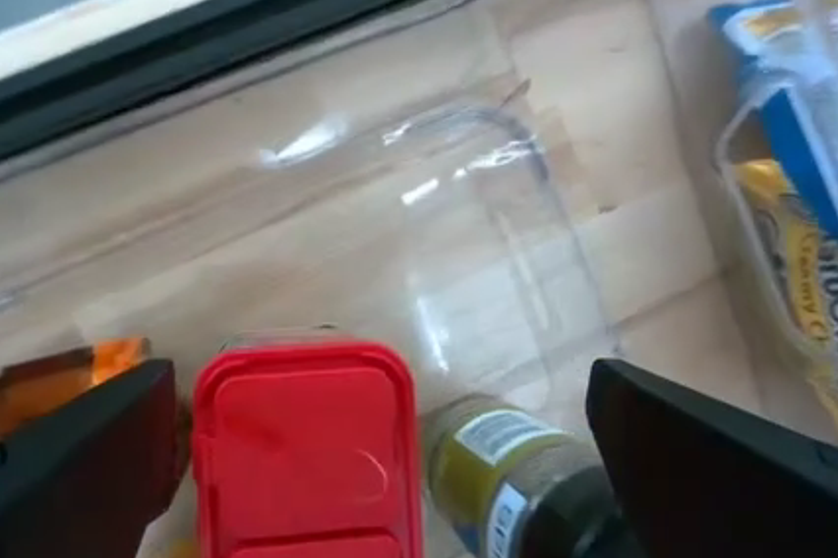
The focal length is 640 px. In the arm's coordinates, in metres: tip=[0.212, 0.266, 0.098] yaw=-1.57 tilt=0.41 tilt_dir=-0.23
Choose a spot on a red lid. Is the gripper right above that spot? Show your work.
Red lid: pixel (307, 433)
Spot straight below the gripper: (365, 370)
Gap right in the image: about -0.013 m
Gap up in the image: about -0.012 m
Image right, in the arm's axes = (cos(yaw), sin(yaw)) = (cos(-1.57), sin(-1.57)) = (0.001, -1.000)
Image up, in the arm's axes = (-sin(yaw), cos(yaw)) = (1.000, 0.001)
Move = gap right * image right + gap up * image up = -0.013 * (0.001, -1.000) + (-0.012) * (1.000, 0.001) = (-0.012, 0.013) m
New position = tip + move = (0.212, 0.266) + (-0.012, 0.013) = (0.200, 0.279) m
Length of the move = sqrt((-0.012)^2 + 0.013^2) = 0.018 m
Lined up (within 0.02 m)? 0.018 < 0.02, so yes
